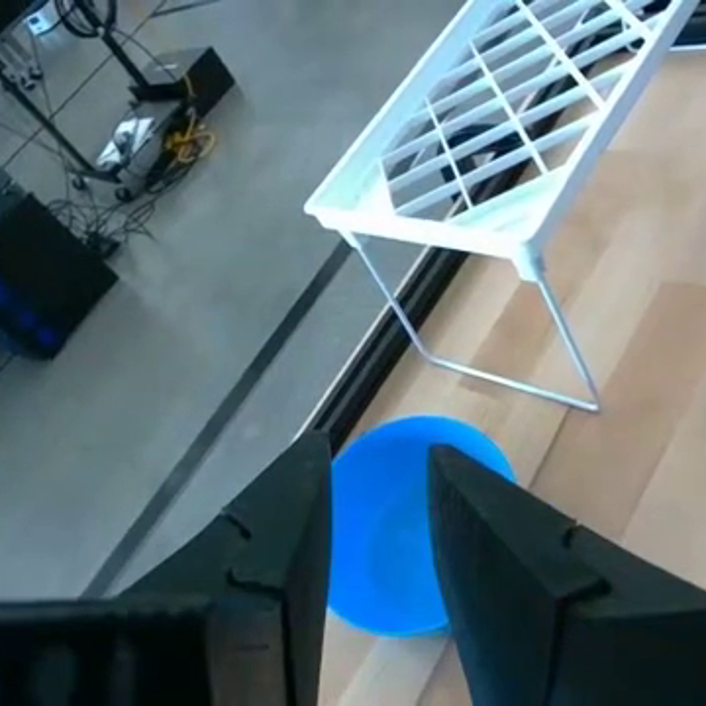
<question>how far r the fingers from the sky-blue round plastic mini bowl seen at (383, 579)
[mm] Format: JSON</question>
<answer>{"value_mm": 275}</answer>
